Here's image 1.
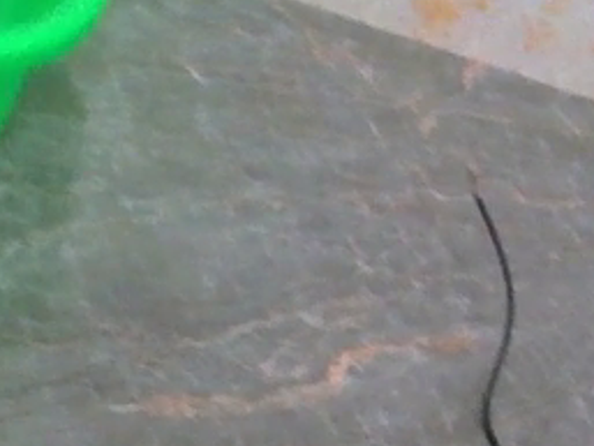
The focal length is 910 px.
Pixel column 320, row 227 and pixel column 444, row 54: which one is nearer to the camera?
pixel column 320, row 227
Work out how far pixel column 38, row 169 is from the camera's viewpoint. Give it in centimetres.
41.8
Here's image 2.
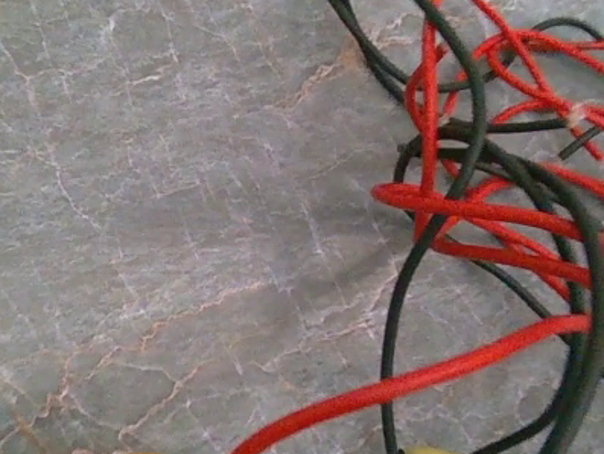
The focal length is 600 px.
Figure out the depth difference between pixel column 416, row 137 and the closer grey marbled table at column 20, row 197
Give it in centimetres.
4.5
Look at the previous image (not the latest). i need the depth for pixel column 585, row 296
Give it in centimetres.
48.0
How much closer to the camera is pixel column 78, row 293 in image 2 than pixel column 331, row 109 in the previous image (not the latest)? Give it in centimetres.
37.2
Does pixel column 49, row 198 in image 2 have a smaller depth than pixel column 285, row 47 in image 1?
Yes
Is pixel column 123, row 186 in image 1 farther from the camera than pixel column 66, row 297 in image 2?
Yes
